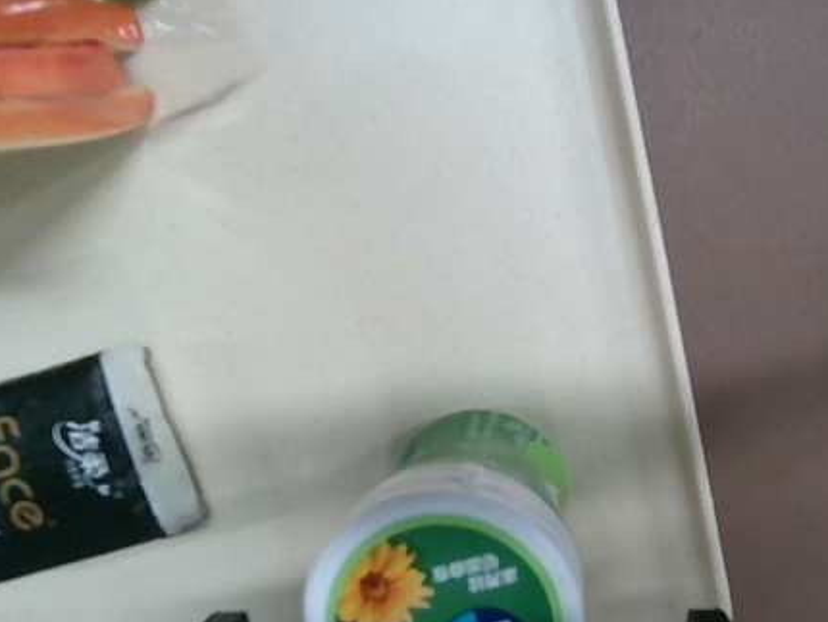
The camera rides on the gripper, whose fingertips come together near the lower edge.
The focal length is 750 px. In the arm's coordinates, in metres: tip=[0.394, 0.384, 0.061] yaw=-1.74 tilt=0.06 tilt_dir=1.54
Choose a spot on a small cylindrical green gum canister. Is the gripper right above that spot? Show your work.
Small cylindrical green gum canister: pixel (443, 601)
Spot straight below the gripper: (476, 617)
Offset right in the image ≈ -0.004 m
Offset up in the image ≈ 0.011 m
Image right, in the arm's axes = (cos(yaw), sin(yaw)) = (cos(-1.74), sin(-1.74)) = (-0.168, -0.986)
Image up, in the arm's axes = (-sin(yaw), cos(yaw)) = (0.986, -0.168)
Move = offset right × image right + offset up × image up = -0.004 × (-0.168, -0.986) + 0.011 × (0.986, -0.168) = (0.012, 0.002) m
Target = tip + move = (0.394, 0.384) + (0.012, 0.002) = (0.406, 0.386) m
Length of the move = √(0.012² + 0.002²) = 0.012 m
Lined up (within 0.02 m)? 0.012 < 0.02, so yes
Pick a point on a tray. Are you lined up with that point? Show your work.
Tray: pixel (405, 232)
Spot straight below the gripper: (476, 617)
Offset right in the image ≈ -0.026 m
Offset up in the image ≈ 0.083 m
Image right, in the arm's axes = (cos(yaw), sin(yaw)) = (cos(-1.74), sin(-1.74)) = (-0.168, -0.986)
Image up, in the arm's axes = (-sin(yaw), cos(yaw)) = (0.986, -0.168)
Move = offset right × image right + offset up × image up = -0.026 × (-0.168, -0.986) + 0.083 × (0.986, -0.168) = (0.086, 0.012) m
Target = tip + move = (0.394, 0.384) + (0.086, 0.012) = (0.480, 0.396) m
Length of the move = √(0.086² + 0.012²) = 0.087 m
Lined up (within 0.02 m)? 0.087 ≥ 0.02, so no
